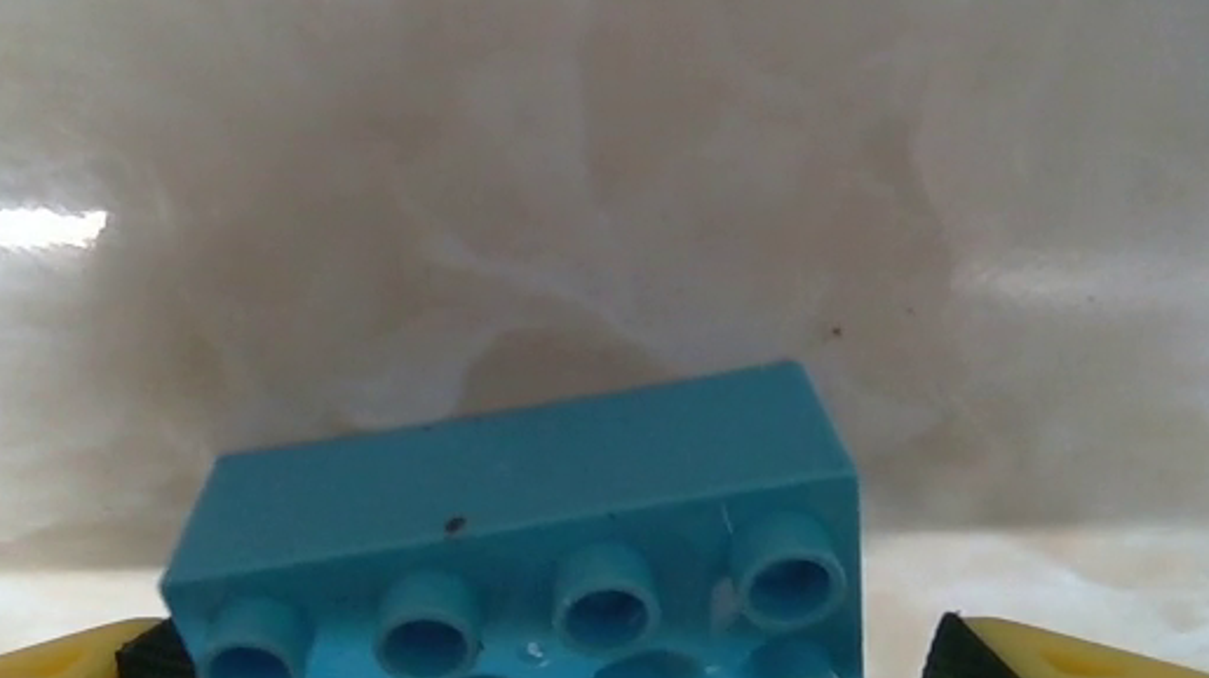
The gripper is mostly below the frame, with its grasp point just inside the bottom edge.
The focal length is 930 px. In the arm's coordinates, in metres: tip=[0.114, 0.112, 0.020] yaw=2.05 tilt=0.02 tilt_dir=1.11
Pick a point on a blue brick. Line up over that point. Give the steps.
Blue brick: at (611, 575)
Where the gripper would land: (563, 663)
Offset right in the picture ≈ 0.003 m
Offset up in the picture ≈ 0.017 m
Picture right, in the arm's axes = (cos(yaw), sin(yaw)) = (cos(2.05), sin(2.05)) = (-0.461, 0.887)
Picture up, in the arm's axes = (-sin(yaw), cos(yaw)) = (-0.887, -0.461)
Move = offset right × picture right + offset up × picture up = 0.003 × (-0.461, 0.887) + 0.017 × (-0.887, -0.461) = (-0.016, -0.005) m
Target = tip + move = (0.114, 0.112) + (-0.016, -0.005) = (0.098, 0.107) m
Distance to move = √((-0.016)² + (-0.005)²) = 0.017 m
Lined up to begin with (within 0.02 m)? 0.017 < 0.02, so yes
